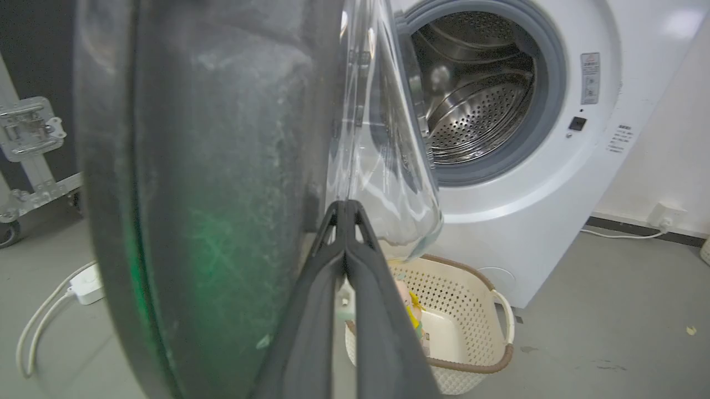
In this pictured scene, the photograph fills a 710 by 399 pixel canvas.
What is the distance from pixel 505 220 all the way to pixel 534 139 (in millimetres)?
168

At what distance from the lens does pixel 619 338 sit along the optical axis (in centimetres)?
64.3

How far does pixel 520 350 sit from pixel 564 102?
538 mm

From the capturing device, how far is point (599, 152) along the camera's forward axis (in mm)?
448

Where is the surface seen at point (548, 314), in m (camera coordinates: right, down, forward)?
(0.517, 0.320, 0.694)

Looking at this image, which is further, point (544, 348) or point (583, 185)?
point (544, 348)

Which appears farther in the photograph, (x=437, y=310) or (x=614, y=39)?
(x=437, y=310)

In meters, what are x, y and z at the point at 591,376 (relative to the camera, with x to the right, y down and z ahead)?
(0.526, 0.402, 0.561)

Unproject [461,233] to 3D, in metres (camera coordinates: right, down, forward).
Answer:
(0.237, 0.088, 0.588)

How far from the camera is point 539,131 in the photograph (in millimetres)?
474

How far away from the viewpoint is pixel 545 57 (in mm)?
415

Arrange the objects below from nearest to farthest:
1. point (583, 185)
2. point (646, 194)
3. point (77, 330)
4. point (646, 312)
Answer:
point (583, 185) → point (77, 330) → point (646, 312) → point (646, 194)

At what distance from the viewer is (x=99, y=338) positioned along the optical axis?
0.538m

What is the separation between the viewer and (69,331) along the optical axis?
542mm

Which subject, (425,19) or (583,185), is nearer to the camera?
(425,19)

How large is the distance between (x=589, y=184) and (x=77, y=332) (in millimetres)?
1062

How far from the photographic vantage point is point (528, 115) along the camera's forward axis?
1.594 feet

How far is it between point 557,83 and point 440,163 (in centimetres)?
23.9

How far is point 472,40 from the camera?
709 millimetres

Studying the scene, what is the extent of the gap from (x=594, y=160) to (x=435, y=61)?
1.601 ft

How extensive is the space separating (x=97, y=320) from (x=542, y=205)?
38.04 inches

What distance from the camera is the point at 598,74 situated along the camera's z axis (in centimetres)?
41.1

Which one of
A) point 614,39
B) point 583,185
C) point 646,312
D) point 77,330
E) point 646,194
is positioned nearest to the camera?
point 614,39
